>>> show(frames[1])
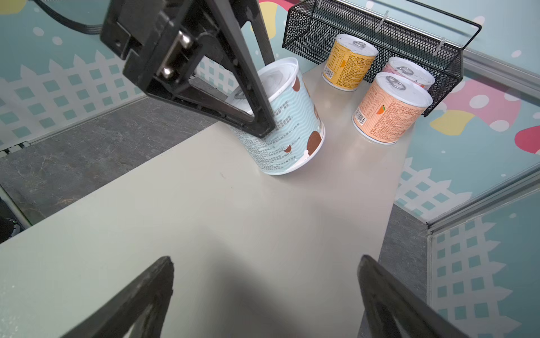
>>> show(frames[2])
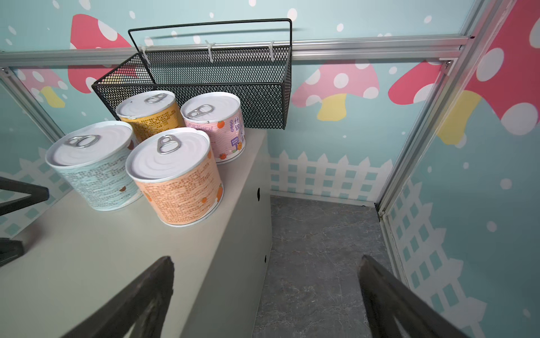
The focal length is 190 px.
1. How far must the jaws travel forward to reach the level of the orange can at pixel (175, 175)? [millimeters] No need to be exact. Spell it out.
seventy-one millimetres
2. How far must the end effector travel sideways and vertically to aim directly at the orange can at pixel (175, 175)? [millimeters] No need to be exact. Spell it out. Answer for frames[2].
seventy-one millimetres left, nine millimetres up
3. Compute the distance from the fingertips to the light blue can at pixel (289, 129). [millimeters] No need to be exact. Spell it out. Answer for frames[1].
ninety-three millimetres
